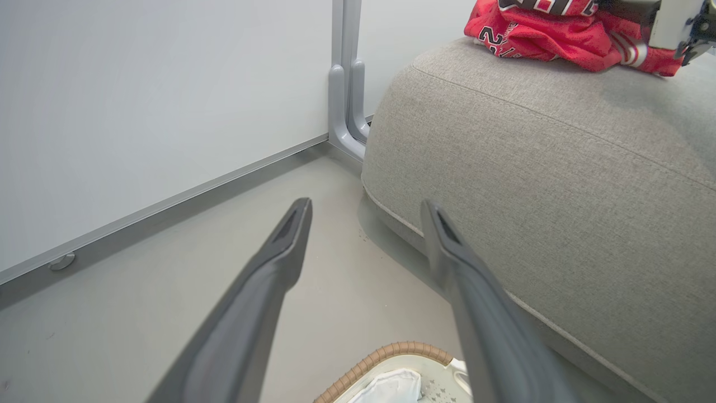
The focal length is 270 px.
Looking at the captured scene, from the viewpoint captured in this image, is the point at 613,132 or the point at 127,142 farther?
the point at 127,142

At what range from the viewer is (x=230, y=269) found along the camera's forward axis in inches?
19.14

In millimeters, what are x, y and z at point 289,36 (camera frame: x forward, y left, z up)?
(493, 130, 326)

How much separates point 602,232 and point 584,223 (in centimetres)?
1.7

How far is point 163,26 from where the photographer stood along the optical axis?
0.358 metres

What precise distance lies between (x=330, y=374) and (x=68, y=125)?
1.638 ft

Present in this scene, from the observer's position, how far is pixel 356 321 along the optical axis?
448mm

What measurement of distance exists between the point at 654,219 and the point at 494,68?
23.1cm

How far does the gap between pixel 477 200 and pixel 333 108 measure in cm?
44.7

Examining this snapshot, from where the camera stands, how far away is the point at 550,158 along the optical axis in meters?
0.277

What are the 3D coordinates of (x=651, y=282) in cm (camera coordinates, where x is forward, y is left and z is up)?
(24.7, -28.3, -6.8)

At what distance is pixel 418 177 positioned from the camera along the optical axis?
1.276 feet

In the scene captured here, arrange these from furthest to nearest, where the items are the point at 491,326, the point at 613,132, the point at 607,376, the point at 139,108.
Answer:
1. the point at 139,108
2. the point at 607,376
3. the point at 613,132
4. the point at 491,326

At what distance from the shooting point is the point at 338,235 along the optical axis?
573 millimetres

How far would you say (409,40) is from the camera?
2.389 ft

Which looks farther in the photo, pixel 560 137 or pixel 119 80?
pixel 119 80

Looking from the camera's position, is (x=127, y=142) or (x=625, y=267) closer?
(x=625, y=267)

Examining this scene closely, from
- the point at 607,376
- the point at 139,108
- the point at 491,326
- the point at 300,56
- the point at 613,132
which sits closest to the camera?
the point at 491,326

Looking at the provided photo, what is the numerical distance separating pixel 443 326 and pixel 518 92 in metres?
0.367

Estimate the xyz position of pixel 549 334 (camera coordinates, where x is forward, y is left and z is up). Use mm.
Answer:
(348, -250, -162)

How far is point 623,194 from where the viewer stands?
246 mm

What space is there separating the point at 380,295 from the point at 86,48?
0.547 m

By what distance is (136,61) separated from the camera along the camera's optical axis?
1.172 feet
